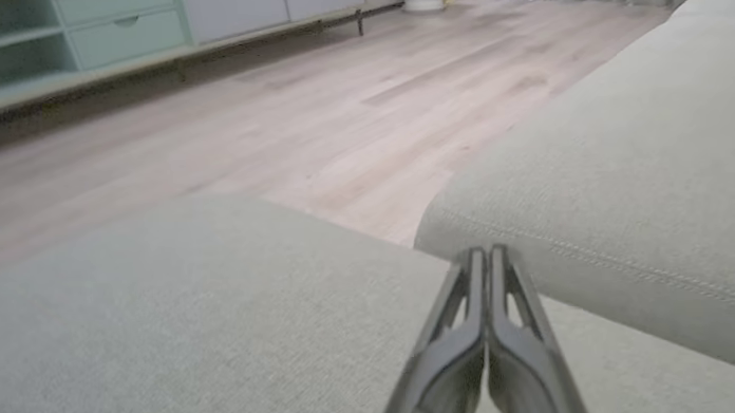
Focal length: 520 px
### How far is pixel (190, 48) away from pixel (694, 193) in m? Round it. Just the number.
2.2

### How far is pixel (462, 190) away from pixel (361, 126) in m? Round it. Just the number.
1.2

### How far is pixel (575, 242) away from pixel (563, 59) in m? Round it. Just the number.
2.0

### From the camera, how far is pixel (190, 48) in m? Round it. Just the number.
2.3

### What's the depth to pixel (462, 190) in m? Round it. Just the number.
0.6

